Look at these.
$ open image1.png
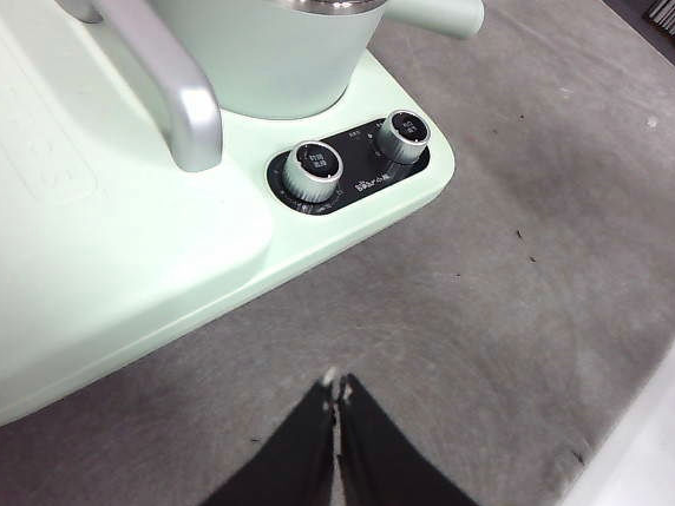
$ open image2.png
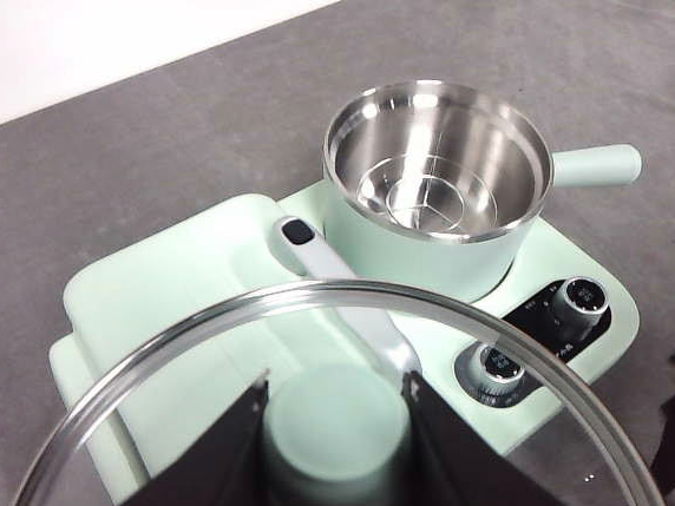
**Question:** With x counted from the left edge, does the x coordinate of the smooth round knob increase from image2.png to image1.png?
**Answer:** no

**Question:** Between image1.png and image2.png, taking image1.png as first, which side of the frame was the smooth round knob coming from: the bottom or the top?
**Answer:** the top

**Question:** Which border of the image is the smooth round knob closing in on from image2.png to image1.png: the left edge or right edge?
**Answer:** left edge

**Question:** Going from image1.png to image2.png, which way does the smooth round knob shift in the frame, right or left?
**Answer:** right

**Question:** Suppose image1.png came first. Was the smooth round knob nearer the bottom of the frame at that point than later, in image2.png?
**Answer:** no

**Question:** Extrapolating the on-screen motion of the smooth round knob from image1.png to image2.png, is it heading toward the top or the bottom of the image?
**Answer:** the bottom

